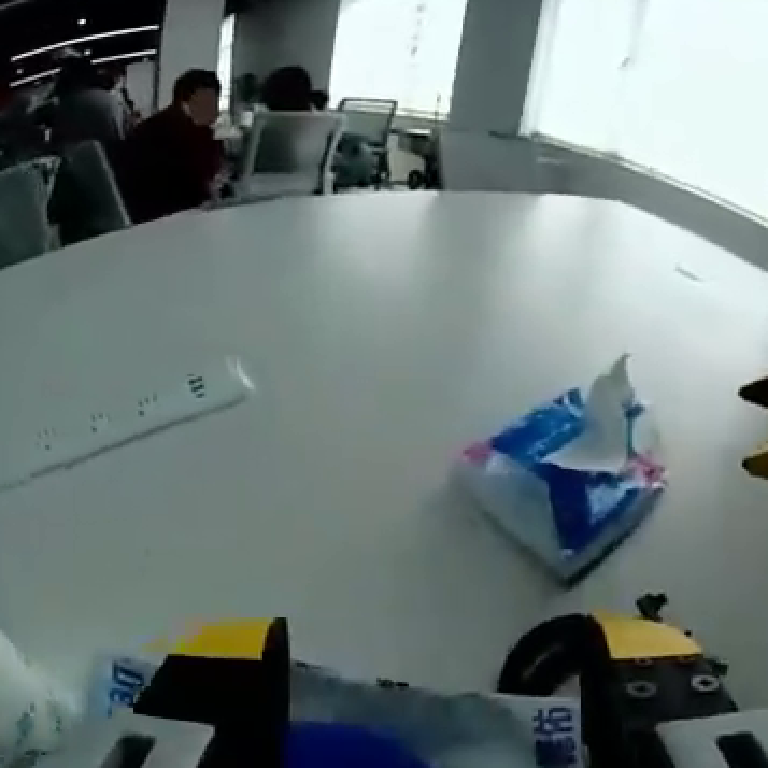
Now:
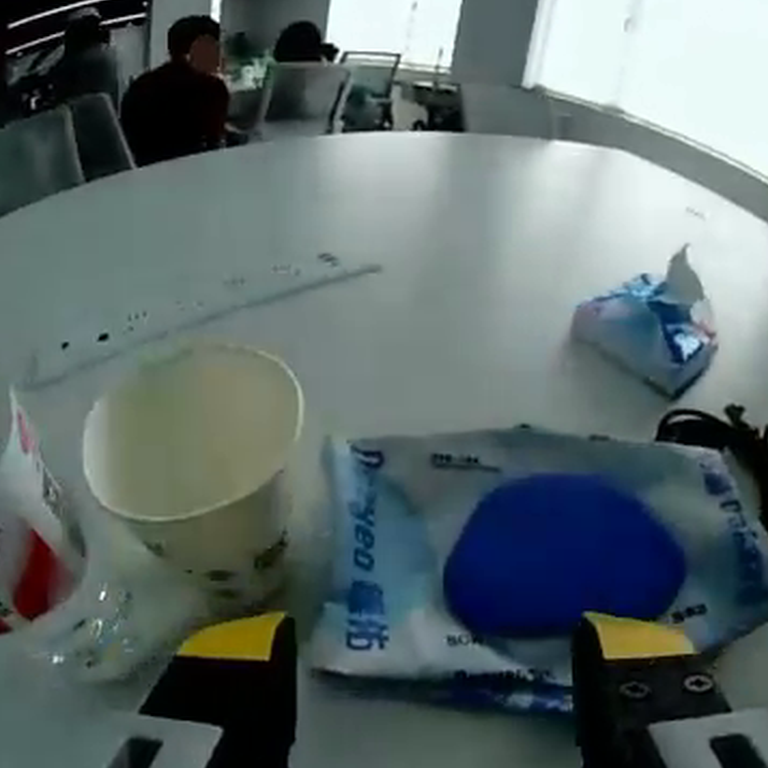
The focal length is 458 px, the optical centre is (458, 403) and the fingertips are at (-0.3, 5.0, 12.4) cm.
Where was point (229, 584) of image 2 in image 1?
[7, 759]
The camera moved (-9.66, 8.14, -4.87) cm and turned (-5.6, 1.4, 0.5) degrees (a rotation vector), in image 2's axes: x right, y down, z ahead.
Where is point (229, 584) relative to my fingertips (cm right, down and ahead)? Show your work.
Match in image 1: (7, 759)
Lens distortion: too large to triangulate
Depth by eye ~ 13.7 cm
Right of the camera ~ -8.1 cm
Down from the camera ~ 6.3 cm
From the fingertips = (right, down, depth) - fingertips = (-8.1, 6.3, 13.7) - (-0.3, 5.0, 12.4) = (-7.8, 1.3, 1.3) cm
Between the fingers? no
